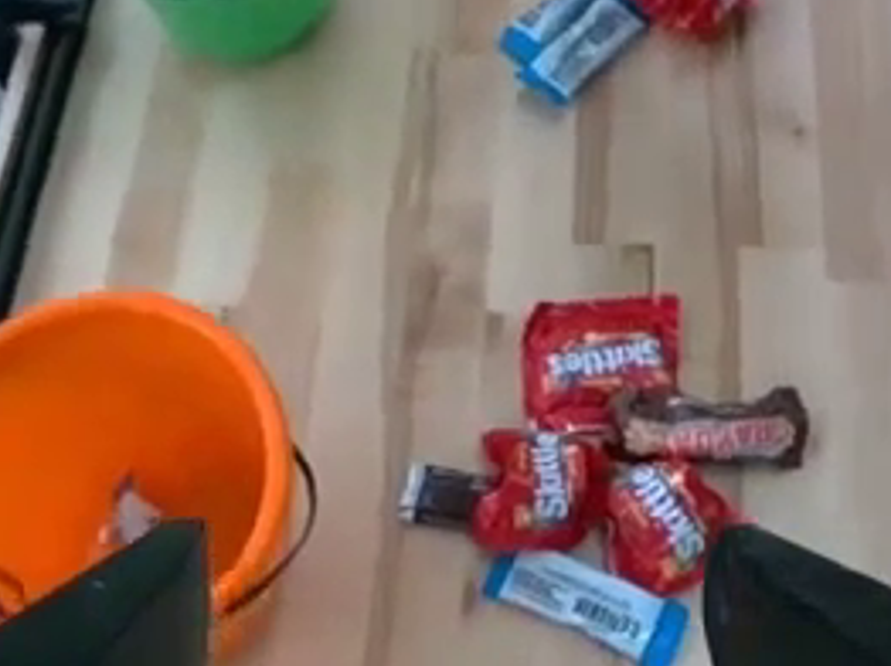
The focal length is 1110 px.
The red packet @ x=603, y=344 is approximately 7.7cm in width.
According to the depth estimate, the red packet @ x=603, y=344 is 56.5cm from the camera.
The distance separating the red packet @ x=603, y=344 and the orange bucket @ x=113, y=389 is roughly 24.6cm.
